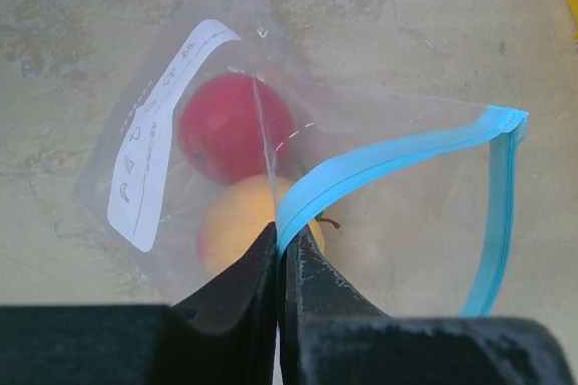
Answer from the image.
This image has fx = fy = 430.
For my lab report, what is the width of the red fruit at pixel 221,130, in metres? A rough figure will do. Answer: 0.08
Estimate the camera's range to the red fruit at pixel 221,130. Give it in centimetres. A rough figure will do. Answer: 28
